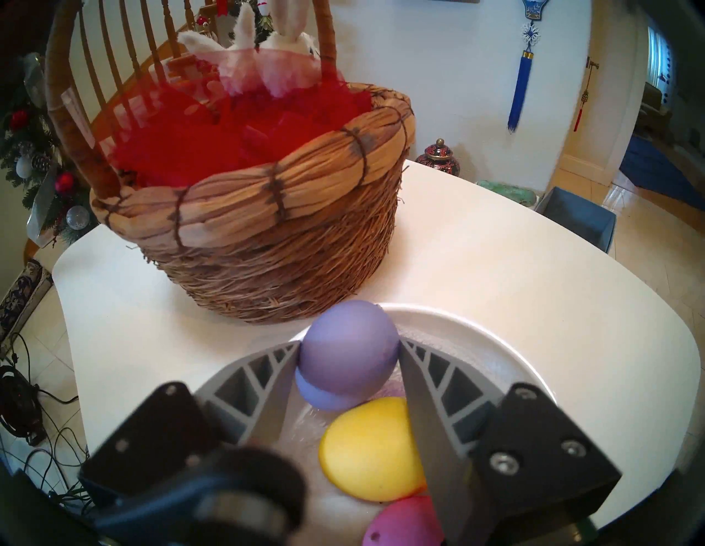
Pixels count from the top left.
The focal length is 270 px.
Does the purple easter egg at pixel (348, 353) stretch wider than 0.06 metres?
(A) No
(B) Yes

(A)

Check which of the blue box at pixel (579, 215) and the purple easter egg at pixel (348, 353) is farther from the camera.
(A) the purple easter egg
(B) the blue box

(B)

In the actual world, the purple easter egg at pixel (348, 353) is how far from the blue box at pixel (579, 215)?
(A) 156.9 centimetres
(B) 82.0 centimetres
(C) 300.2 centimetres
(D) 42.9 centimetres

(A)

